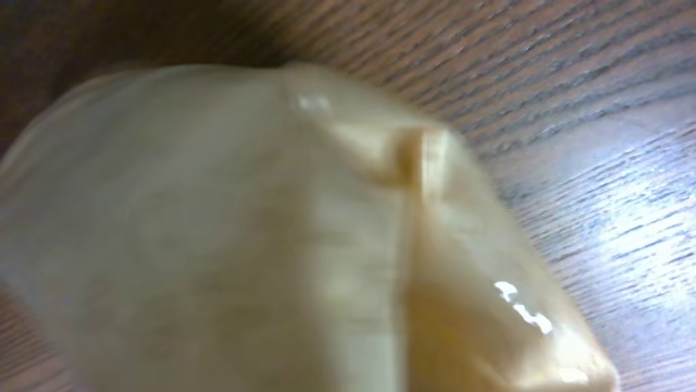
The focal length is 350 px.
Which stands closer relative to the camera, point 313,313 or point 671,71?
point 671,71

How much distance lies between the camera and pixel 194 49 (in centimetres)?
9.0

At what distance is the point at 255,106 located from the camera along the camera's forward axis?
3.66 inches

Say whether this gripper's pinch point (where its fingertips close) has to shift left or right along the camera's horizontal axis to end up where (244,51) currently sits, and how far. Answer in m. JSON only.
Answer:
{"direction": "left", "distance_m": 0.025}

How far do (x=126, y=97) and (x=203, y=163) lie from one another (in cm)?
2.8

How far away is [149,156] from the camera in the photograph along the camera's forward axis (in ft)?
0.331

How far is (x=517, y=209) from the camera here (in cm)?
9.3

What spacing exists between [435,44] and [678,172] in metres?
0.066

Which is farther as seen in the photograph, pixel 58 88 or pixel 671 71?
pixel 58 88

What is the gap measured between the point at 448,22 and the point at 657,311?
0.096 m

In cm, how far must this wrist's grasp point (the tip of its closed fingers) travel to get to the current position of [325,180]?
3.9

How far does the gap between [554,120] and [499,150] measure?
0.55 inches

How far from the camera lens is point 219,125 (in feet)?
0.314

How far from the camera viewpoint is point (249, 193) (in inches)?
3.95

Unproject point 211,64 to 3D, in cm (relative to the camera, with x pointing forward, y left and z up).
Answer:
(9.1, 3.5, 3.4)

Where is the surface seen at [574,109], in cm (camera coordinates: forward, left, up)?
(8.2, -5.4, 2.0)

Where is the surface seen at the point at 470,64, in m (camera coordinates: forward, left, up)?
(0.081, -0.029, 0.030)

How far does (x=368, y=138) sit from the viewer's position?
92 mm

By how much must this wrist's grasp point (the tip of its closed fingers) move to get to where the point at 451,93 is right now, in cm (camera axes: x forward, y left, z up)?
(-1.1, -2.6, 5.9)

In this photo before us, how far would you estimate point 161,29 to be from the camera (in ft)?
0.292

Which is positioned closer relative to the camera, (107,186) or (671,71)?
(671,71)

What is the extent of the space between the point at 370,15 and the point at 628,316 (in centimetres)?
10.7

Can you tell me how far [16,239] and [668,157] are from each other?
0.189 metres

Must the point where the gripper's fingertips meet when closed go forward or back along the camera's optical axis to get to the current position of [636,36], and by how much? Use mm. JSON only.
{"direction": "back", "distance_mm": 20}

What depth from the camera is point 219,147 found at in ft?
0.320
